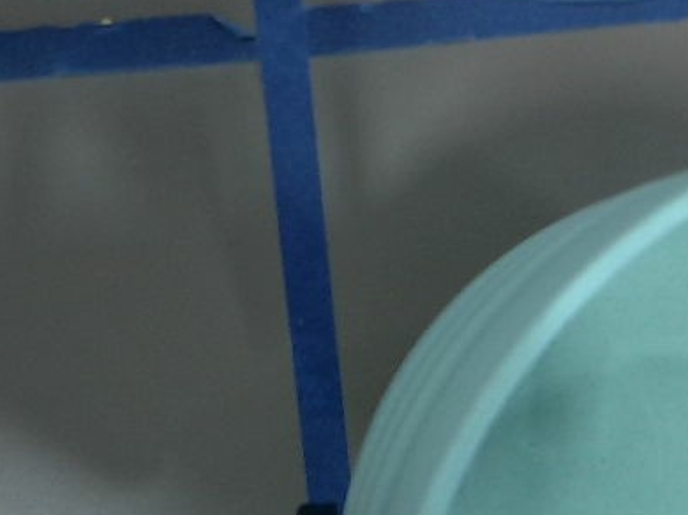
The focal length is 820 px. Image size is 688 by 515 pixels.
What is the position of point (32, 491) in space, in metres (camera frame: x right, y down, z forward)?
(-0.065, 0.049, 0.166)

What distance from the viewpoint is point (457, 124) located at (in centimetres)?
17.7

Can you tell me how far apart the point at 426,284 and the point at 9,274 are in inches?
3.43

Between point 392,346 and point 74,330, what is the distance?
0.068m

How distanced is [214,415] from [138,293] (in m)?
0.031

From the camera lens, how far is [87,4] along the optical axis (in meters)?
0.156

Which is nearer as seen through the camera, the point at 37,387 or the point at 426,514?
the point at 426,514

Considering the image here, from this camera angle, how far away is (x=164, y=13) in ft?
0.525

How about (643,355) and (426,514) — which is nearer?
(426,514)

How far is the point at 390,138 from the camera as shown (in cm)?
17.4

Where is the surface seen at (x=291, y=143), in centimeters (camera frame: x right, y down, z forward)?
(-1.1, -2.4, 16.9)

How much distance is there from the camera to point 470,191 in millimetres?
180

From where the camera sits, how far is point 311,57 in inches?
6.64

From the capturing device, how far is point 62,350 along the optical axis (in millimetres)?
164

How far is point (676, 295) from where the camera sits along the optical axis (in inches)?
6.50

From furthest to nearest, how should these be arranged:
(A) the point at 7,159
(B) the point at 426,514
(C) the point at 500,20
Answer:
(C) the point at 500,20 > (A) the point at 7,159 > (B) the point at 426,514

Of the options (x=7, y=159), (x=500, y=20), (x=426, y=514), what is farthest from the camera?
(x=500, y=20)

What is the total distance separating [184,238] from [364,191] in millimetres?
39

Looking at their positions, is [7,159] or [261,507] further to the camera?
[261,507]

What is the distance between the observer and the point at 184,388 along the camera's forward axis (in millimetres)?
171

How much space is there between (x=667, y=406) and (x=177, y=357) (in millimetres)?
102

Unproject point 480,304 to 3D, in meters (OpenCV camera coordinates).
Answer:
(0.023, 0.008, 0.142)

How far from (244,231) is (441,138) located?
0.047 m
